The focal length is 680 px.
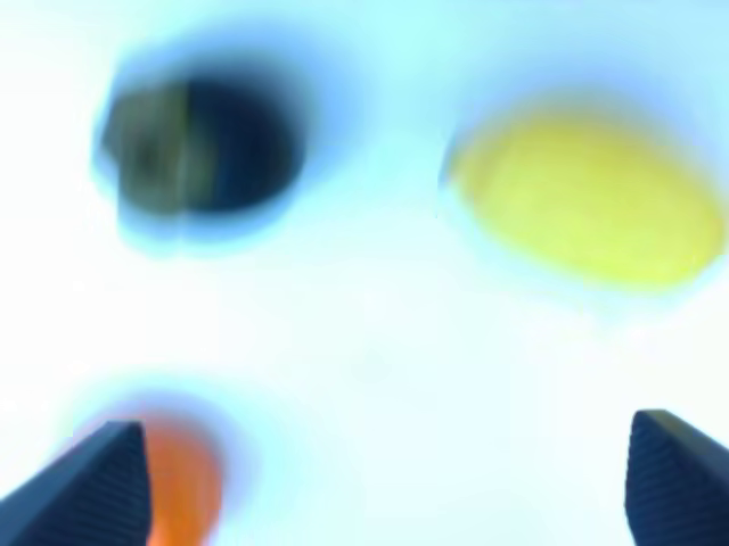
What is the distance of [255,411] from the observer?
29.1cm

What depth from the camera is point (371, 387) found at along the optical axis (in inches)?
11.19

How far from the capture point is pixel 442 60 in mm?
238

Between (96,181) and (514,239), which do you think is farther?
(96,181)

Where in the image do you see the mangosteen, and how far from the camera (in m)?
(199, 149), 0.202 m

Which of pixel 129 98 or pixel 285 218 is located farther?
pixel 285 218

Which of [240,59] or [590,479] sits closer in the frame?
[240,59]

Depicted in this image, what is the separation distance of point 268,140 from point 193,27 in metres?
0.052

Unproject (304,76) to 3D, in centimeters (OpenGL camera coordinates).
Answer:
(-2.0, 7.1, -24.3)

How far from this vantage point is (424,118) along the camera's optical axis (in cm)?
24.5

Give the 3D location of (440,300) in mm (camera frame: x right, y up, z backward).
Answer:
(31, -9, -269)

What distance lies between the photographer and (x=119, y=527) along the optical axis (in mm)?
109

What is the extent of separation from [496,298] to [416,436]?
7.0 centimetres

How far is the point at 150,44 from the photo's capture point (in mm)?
242

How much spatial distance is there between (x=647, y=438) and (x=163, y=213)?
0.494 feet

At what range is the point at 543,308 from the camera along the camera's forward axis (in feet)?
0.876

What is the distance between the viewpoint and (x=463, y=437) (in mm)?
290

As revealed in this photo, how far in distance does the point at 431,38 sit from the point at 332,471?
182 mm
